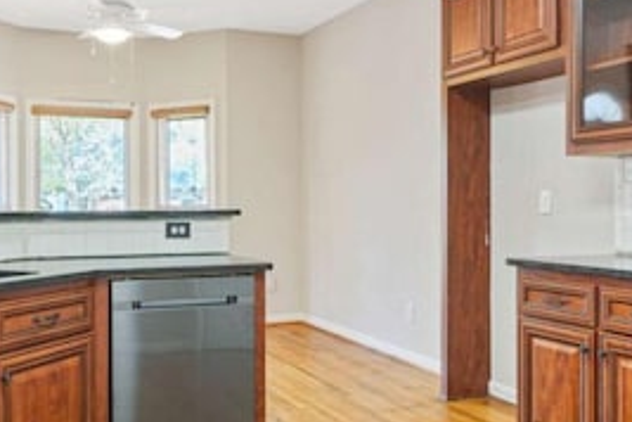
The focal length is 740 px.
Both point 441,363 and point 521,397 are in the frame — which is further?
point 441,363

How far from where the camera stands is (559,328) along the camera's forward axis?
304cm

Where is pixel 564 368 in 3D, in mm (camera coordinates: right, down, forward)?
(1006, 638, 3021)

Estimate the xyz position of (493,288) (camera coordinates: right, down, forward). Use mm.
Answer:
(1048, 455, 4395)

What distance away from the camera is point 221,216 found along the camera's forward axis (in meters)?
3.55

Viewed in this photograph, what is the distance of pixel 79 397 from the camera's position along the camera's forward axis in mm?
2743

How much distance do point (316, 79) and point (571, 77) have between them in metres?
3.48

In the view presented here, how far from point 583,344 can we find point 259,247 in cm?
403

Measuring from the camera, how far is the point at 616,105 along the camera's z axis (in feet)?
10.2

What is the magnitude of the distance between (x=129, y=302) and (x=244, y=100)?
396cm

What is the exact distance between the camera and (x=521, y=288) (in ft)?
10.7

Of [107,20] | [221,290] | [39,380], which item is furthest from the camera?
[107,20]

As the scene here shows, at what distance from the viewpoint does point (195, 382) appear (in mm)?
3016

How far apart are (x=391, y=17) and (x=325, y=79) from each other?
3.76ft

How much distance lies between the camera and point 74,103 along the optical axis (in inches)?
260

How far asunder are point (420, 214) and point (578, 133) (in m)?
1.82

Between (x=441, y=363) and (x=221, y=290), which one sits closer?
(x=221, y=290)

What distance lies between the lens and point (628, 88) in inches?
120

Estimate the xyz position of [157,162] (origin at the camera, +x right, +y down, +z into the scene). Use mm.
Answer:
(-1475, -451, 6801)

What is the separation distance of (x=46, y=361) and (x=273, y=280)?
4.12 metres

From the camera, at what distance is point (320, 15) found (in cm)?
616

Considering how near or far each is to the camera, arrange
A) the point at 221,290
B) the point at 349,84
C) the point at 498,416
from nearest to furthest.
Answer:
the point at 221,290 < the point at 498,416 < the point at 349,84

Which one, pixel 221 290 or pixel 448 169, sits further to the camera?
pixel 448 169
